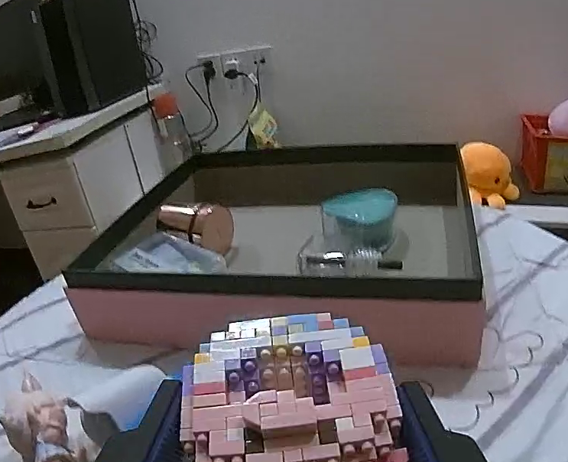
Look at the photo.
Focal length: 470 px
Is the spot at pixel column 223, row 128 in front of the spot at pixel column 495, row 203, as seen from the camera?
no
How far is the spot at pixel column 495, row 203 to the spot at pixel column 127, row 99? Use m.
1.04
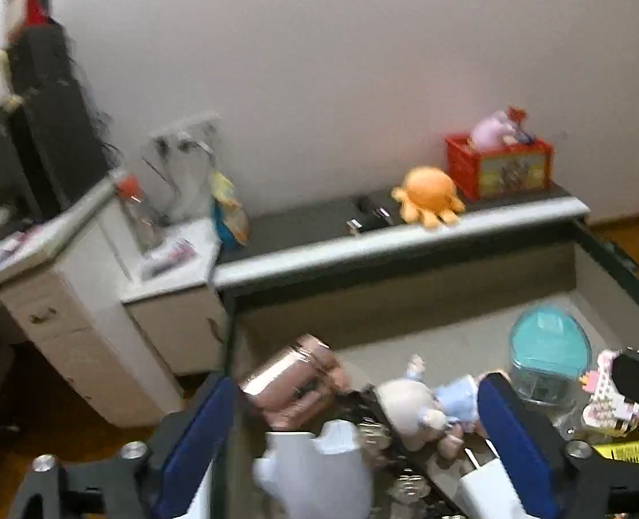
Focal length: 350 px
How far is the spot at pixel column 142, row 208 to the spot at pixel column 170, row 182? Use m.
0.13
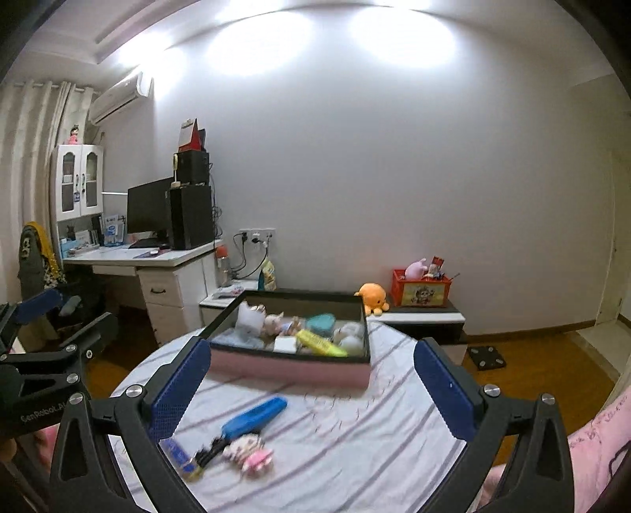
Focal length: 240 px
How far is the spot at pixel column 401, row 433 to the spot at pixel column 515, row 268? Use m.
1.71
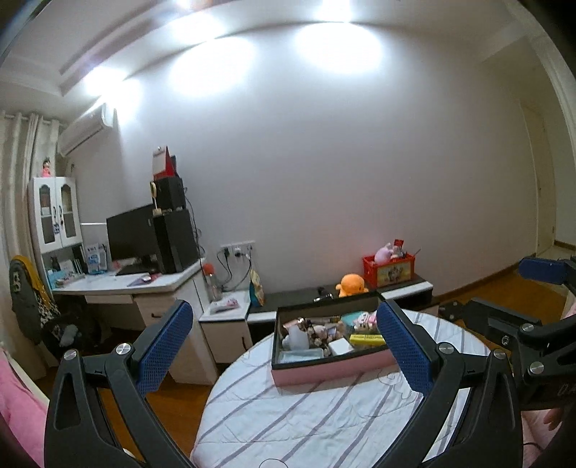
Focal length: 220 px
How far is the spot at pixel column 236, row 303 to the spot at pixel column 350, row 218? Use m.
0.91
